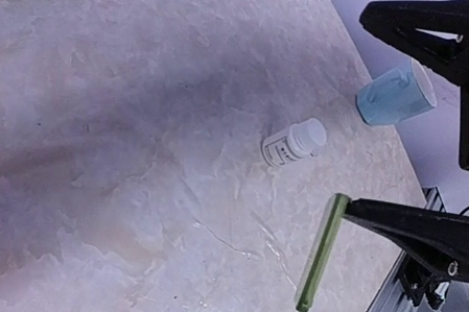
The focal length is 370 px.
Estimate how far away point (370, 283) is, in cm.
44.0
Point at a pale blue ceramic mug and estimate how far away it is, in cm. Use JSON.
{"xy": [401, 94], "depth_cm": 50.2}
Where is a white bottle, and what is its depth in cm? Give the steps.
Pixel: (299, 141)
Endpoints: (262, 153), (325, 132)
Span in the image = √((325 - 262)² + (153 - 132)²) = 66 px
True span ≈ 6.5 cm
Depth = focal length × true span / span in the image = 370 × 6.5 / 66 = 36.4 cm
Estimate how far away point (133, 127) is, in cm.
27.1
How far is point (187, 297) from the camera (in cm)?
25.7
